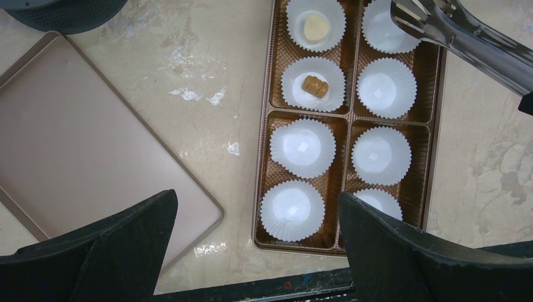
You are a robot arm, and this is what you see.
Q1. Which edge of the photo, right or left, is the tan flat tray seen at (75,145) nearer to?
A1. left

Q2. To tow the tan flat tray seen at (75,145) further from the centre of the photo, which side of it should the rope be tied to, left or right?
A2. left

